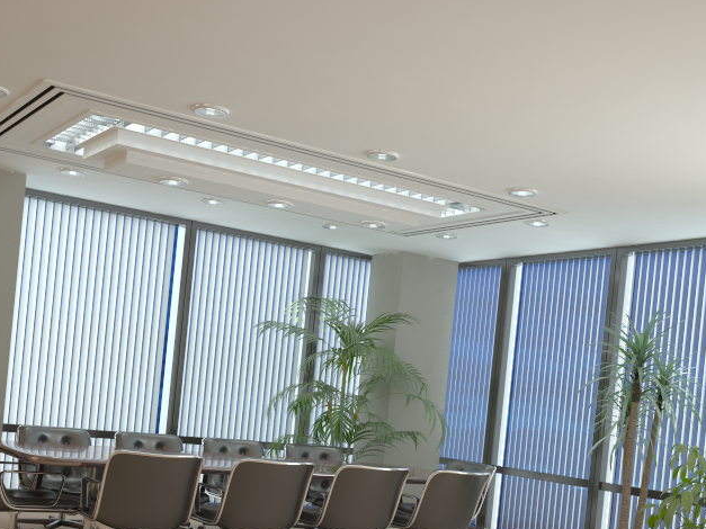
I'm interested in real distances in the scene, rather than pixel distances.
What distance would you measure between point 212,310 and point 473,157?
4552mm

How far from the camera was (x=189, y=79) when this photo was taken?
583 centimetres

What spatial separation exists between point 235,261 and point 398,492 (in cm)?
424

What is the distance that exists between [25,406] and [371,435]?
349 cm

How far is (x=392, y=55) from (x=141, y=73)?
153 centimetres

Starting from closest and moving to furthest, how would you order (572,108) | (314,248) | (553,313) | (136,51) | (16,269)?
(136,51) → (572,108) → (16,269) → (553,313) → (314,248)

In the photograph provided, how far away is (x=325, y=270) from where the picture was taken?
1150cm

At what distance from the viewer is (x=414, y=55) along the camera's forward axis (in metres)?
5.16

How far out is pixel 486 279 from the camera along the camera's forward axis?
11501 mm

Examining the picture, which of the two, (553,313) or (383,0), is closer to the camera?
(383,0)

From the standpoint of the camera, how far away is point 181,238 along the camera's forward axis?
1047 centimetres

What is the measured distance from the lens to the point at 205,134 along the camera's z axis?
7.00 metres

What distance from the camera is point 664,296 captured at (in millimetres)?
9439

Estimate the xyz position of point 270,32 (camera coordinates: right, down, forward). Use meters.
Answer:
(-0.40, -1.11, 5.00)

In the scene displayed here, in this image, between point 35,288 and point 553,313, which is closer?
point 35,288

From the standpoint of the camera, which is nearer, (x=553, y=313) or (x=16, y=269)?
(x=16, y=269)

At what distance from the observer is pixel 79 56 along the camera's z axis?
5.60 metres

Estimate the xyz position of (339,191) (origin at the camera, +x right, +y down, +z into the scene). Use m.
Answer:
(-0.11, -0.57, 8.08)

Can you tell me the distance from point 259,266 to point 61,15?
6140 mm

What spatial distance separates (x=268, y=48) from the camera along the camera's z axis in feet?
17.2

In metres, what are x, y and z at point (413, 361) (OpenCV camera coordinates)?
(0.68, 1.10, 11.19)

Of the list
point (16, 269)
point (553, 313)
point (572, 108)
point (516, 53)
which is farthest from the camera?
point (553, 313)

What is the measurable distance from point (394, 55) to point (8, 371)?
5.83 meters
